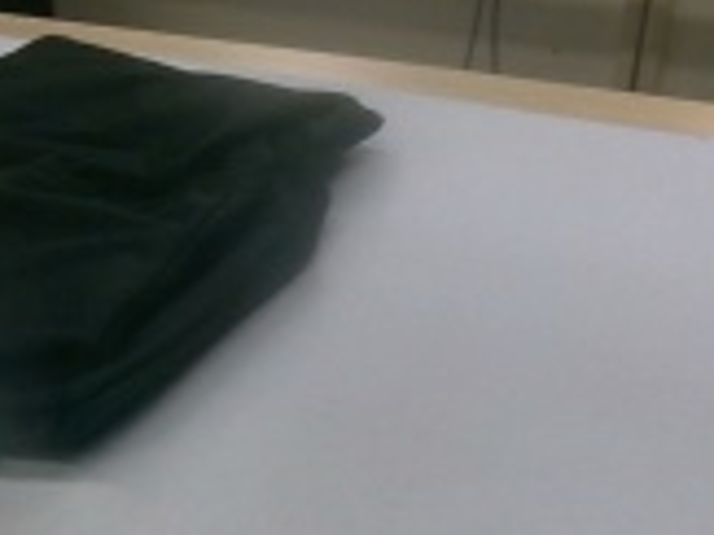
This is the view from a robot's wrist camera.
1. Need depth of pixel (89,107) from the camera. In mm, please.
Around 362 millimetres
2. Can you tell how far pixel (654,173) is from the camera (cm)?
Around 38.2 centimetres
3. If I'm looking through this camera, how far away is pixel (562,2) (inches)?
Around 58.6 inches
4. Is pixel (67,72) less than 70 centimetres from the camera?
Yep
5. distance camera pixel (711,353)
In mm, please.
Around 278 millimetres
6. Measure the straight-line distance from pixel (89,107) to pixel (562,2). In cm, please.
Around 124.5 centimetres
